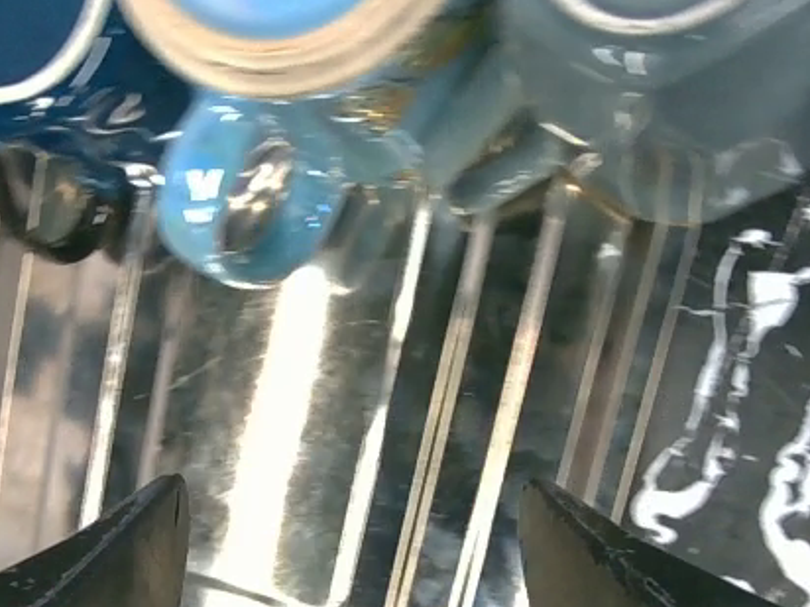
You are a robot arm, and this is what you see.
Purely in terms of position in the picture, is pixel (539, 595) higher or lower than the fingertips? lower
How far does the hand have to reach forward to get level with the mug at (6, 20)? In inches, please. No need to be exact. 5
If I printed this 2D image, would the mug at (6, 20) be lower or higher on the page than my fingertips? higher
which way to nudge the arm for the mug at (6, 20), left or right left
